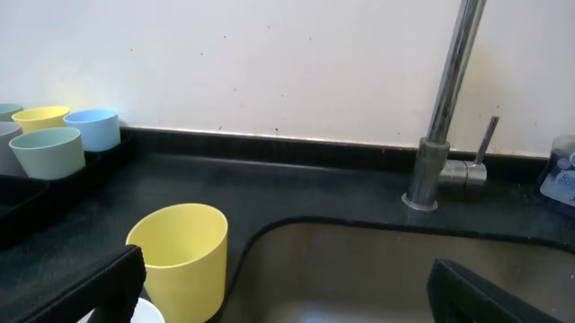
fingertips → the faucet located at (436, 170) (inches) = 12.8
